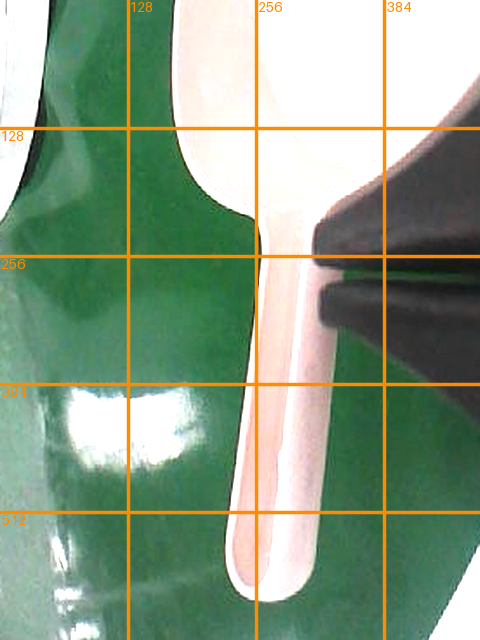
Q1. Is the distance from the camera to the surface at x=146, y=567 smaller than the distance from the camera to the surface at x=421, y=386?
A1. no

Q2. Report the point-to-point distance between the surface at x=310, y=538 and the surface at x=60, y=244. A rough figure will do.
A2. Straight line: 45 cm.

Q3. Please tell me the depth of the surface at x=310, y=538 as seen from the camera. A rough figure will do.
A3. I'd estimate 27 cm.

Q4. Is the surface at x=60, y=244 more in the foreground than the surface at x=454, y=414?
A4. no

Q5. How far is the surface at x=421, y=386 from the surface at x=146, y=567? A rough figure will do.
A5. Best guess: 32 cm.

